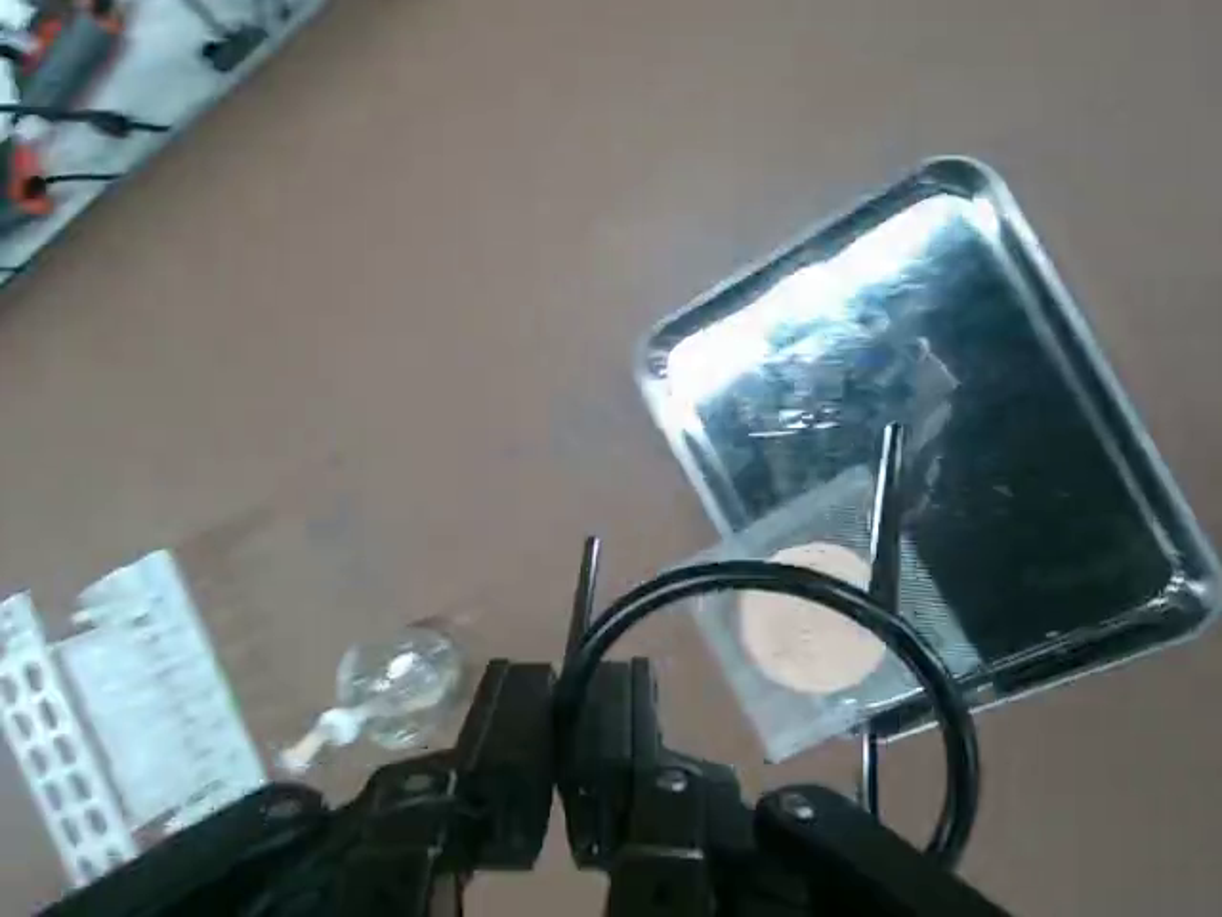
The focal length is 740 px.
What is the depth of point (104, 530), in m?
0.615
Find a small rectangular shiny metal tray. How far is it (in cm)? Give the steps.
Position in the image: (923, 314)
Opposite edges: (794, 245), (1054, 681)
Apparent size = sqrt((1054 - 794)^2 + (681 - 245)^2) = 508 px
Actual size ≈ 26.5 cm
Depth = focal length * actual size / apparent size = 740 * 26.5 / 508 = 38.6 cm
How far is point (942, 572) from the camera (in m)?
0.399
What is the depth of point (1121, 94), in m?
0.343
